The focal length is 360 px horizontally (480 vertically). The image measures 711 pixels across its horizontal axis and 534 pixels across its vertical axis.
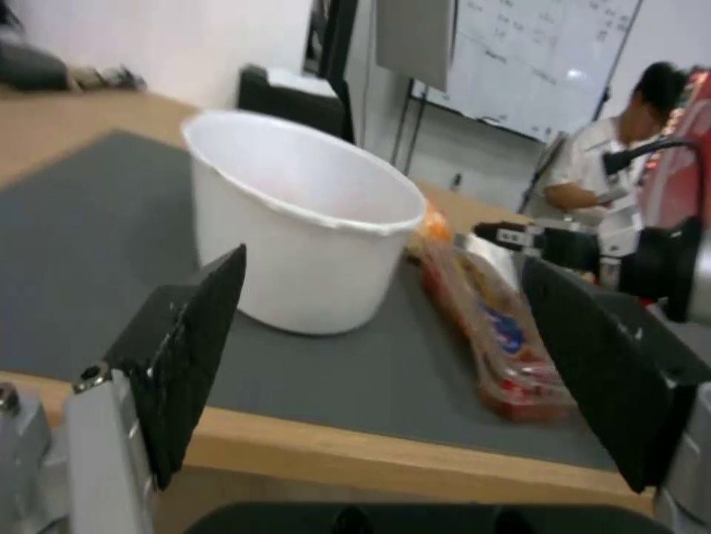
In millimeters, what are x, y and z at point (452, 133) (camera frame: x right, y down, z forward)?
(847, -853, 3079)

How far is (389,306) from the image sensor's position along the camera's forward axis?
38.4 cm

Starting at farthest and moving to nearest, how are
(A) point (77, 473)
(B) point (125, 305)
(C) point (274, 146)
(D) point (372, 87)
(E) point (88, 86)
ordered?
(D) point (372, 87)
(E) point (88, 86)
(C) point (274, 146)
(B) point (125, 305)
(A) point (77, 473)

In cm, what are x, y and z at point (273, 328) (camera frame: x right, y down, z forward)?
(-6.8, 3.9, 30.7)

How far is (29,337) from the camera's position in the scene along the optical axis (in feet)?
0.754

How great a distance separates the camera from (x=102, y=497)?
0.189ft

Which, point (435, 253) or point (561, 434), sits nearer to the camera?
point (561, 434)

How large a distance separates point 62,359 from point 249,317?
0.126 m

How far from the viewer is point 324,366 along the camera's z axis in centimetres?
29.2

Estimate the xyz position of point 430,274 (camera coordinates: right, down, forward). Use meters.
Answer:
(0.088, 0.007, 0.414)

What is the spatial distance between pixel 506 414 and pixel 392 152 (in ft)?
9.490

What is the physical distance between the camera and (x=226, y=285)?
4.40 inches

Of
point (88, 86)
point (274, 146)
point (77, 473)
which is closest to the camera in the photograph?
point (77, 473)

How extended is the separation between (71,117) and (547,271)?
62.7cm

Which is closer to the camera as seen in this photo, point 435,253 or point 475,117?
point 435,253

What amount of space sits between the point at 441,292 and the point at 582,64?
3324 mm

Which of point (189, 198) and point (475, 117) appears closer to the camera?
point (189, 198)

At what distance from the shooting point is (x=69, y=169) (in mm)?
394

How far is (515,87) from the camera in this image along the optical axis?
2.901 metres

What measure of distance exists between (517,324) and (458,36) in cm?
275.9

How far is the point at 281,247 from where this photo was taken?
0.261 meters

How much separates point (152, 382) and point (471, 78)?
10.201 ft

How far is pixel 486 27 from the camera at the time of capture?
270.3 cm
